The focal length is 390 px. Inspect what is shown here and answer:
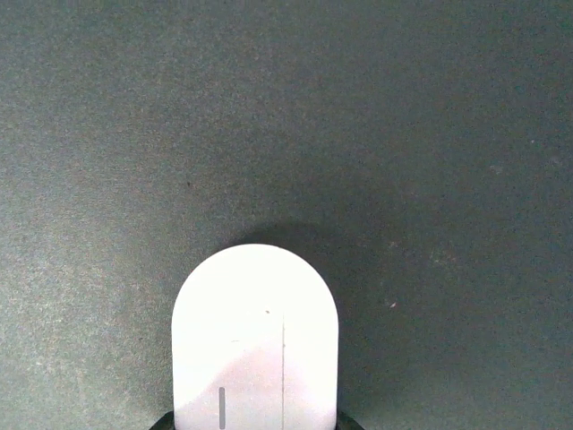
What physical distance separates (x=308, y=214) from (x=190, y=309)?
39 mm

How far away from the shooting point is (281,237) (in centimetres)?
10.4

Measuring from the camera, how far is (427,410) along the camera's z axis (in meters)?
0.112

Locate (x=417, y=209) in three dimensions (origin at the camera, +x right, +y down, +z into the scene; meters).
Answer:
(0.035, -0.002, 0.107)

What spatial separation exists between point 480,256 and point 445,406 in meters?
0.043

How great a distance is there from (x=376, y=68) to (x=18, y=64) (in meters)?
0.093

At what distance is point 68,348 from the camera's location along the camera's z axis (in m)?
0.101

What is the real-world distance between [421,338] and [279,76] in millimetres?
80

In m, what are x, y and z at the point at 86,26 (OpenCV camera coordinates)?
(-0.052, -0.049, 0.095)

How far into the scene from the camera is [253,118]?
0.101 metres

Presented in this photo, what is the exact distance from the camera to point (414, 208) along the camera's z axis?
10.7 centimetres

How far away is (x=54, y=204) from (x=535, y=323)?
5.32 inches

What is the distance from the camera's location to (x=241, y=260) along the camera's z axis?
90mm

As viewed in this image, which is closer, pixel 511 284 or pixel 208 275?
pixel 208 275

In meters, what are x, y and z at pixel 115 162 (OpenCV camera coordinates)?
(-0.045, -0.014, 0.098)

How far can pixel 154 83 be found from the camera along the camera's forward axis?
3.85 inches

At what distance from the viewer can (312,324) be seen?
0.091 metres

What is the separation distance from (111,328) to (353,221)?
0.072 m

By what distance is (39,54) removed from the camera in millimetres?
94

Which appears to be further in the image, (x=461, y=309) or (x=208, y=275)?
(x=461, y=309)
